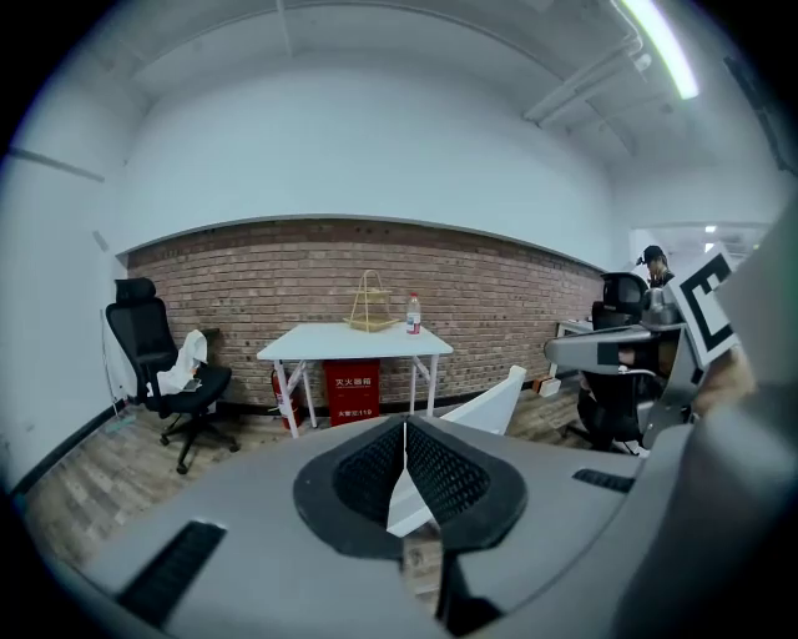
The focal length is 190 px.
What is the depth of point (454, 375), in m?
1.503
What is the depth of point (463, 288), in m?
1.361
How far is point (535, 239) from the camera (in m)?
1.270
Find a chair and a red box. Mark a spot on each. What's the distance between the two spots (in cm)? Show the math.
Chair: at (493, 403), depth ≈ 30.5 cm
Red box: at (352, 388), depth ≈ 114.9 cm
Gap in the image plane ≈ 55.4 cm
Depth gap = 114.9 - 30.5 = 84.4 cm
Distance = √(gap in the image plane² + depth gap²) = √(55.4² + 84.4²) = 101.0 cm
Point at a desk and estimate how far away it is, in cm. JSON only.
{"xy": [355, 341], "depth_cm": 85.0}
